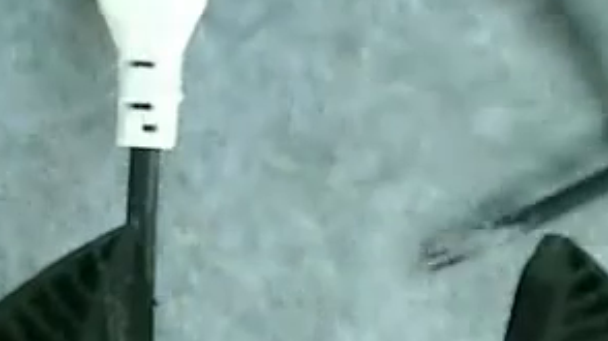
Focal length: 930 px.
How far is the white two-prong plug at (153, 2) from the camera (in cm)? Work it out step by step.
Physical size ~ 1.9 cm
Endpoints: (98, 2), (207, 2)
Apparent size = 207 - 98 = 109 px
Distance = focal length * physical size / apparent size = 930 * 1.9 / 109 = 16.2 cm
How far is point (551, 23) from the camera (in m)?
0.180
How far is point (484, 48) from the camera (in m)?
0.180
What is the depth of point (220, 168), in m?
0.178
